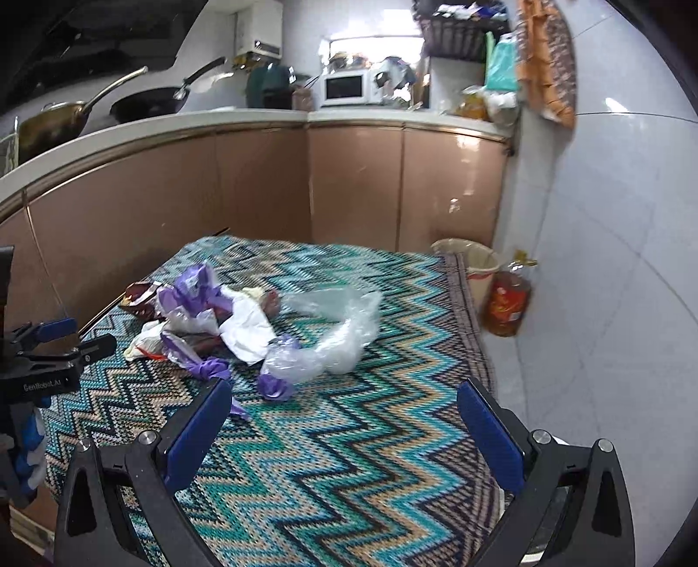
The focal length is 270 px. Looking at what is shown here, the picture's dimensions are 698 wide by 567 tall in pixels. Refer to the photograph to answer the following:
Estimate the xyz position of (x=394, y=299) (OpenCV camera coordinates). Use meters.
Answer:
(0.069, -0.005, 0.369)

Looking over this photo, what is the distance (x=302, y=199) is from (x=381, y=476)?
1223 mm

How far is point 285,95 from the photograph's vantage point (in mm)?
1081

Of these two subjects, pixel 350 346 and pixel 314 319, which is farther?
pixel 314 319

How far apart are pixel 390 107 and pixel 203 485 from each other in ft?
5.825

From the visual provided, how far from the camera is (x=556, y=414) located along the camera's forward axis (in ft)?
1.606

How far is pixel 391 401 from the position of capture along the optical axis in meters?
0.238

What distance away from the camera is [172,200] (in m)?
0.543

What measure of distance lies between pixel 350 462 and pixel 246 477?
0.086 m

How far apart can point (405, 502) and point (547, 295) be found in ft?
2.813

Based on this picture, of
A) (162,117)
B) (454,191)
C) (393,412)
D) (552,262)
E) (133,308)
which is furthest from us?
(454,191)

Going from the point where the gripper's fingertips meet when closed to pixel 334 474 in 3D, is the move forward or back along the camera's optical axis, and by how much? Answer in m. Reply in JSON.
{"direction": "forward", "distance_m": 0.051}

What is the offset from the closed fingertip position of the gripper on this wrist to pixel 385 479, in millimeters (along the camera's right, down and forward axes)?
(31, 101, 46)

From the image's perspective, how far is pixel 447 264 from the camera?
1.392ft

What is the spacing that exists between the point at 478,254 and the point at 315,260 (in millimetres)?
827

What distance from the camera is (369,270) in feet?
1.424

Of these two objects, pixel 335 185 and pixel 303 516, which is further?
pixel 335 185

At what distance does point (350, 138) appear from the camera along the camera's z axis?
1039mm

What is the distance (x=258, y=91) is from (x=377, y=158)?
0.705 metres

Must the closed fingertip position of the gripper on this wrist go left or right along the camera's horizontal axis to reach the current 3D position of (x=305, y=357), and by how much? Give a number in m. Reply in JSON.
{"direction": "left", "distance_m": 0.035}

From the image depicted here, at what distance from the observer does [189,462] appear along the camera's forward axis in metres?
0.067

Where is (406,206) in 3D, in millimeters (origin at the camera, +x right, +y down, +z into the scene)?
(279, -437, 1140)

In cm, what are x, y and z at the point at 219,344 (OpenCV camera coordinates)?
(-14.1, 4.7, 27.7)

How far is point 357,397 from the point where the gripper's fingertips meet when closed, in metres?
0.126

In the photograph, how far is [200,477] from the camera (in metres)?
0.166

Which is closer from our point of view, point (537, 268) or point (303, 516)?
point (303, 516)

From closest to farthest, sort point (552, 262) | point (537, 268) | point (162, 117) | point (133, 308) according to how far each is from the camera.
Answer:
1. point (133, 308)
2. point (162, 117)
3. point (552, 262)
4. point (537, 268)
